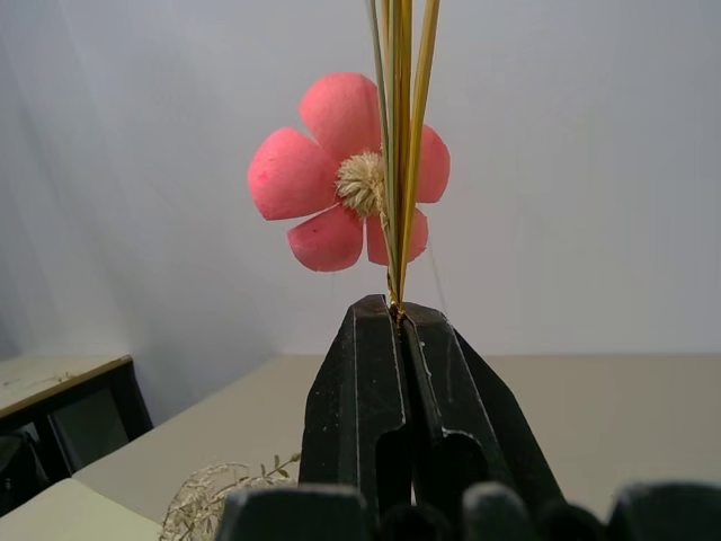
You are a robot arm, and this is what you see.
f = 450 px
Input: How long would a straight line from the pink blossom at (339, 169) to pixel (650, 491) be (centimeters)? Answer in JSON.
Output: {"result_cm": 8.7}
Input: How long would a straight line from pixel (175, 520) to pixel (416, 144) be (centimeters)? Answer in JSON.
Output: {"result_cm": 34.0}
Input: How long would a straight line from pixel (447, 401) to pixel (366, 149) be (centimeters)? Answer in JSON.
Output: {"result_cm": 6.8}
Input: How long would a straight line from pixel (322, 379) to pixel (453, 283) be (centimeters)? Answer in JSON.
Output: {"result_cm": 55.3}
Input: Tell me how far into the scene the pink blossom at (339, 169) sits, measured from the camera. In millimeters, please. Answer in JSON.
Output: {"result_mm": 109}
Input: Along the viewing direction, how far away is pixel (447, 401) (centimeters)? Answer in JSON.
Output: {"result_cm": 6.2}
